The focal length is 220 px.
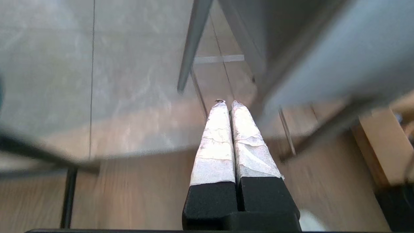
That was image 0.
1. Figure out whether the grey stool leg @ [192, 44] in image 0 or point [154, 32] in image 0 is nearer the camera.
The grey stool leg @ [192, 44] in image 0
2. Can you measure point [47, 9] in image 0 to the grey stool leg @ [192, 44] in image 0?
84.4 centimeters
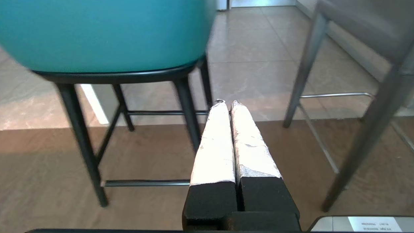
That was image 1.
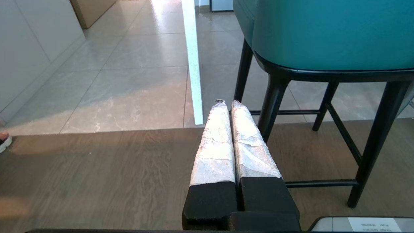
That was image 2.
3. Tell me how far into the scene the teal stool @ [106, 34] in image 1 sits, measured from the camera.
32.5 centimeters
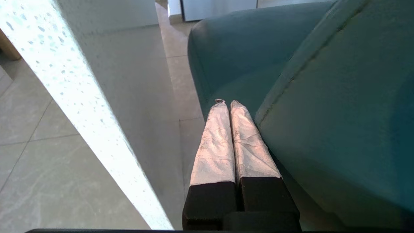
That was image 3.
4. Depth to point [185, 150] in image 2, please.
98.1 centimeters
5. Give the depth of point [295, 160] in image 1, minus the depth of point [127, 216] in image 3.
13.4 centimeters
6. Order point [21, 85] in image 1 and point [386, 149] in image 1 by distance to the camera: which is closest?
Point [386, 149] in image 1
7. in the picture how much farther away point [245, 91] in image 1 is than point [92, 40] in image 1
95.6 centimeters
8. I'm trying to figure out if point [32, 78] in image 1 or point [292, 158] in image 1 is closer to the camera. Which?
Point [292, 158] in image 1
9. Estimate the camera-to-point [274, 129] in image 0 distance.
101.3 centimeters
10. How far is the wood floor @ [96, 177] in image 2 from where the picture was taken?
90.1 centimeters
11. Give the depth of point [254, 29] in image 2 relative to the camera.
41.0 centimeters
